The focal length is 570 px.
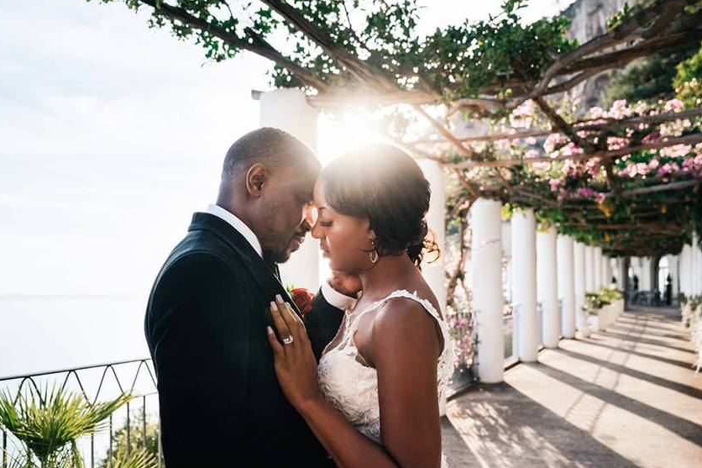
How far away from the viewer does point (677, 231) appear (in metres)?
19.2

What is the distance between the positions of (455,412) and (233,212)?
7.45 m

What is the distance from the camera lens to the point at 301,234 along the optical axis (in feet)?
7.22

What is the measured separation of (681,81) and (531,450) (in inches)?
338

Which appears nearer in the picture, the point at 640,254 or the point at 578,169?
the point at 578,169

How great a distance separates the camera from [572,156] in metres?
8.20

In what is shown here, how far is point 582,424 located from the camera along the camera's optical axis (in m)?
7.94

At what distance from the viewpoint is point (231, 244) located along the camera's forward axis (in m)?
1.88

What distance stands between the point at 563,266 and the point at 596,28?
26993 mm

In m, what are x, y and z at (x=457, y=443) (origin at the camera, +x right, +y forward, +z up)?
(1.31, 7.12, -2.59)

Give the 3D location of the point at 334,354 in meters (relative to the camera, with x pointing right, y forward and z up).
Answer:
(-0.06, 2.01, -0.42)

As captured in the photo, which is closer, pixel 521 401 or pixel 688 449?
pixel 688 449

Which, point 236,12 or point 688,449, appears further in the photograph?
point 688,449

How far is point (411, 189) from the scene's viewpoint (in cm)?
191

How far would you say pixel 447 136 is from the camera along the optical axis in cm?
690

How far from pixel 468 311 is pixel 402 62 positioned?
7140mm

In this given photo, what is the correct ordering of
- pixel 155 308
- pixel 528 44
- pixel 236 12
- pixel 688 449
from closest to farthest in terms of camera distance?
1. pixel 155 308
2. pixel 236 12
3. pixel 528 44
4. pixel 688 449

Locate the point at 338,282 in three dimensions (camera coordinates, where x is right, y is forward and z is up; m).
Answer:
(-0.05, 2.45, -0.21)

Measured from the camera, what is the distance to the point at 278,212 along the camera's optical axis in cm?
208

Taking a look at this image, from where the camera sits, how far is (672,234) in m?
19.8

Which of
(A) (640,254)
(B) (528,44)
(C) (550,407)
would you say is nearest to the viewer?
(B) (528,44)

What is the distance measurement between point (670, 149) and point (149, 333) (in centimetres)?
1100

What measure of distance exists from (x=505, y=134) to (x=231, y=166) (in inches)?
231
